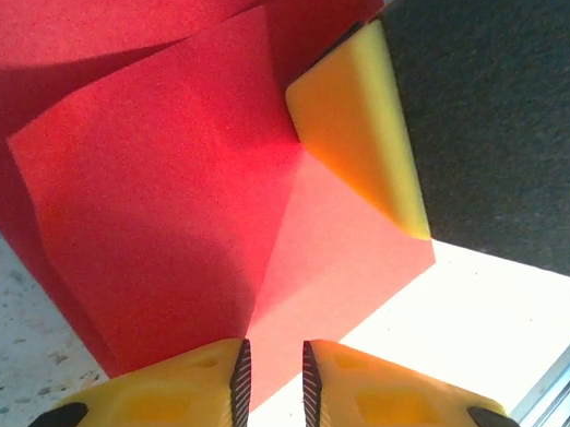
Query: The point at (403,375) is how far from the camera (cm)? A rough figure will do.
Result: About 7 centimeters.
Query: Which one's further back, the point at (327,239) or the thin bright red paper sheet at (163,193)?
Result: The point at (327,239).
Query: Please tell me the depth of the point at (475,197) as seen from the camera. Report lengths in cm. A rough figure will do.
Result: About 6 centimeters.
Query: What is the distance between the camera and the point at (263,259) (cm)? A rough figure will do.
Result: About 10 centimeters.
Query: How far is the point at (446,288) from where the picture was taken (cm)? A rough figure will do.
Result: About 15 centimeters.
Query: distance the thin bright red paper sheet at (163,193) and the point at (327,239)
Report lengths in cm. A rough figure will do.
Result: About 5 centimeters.
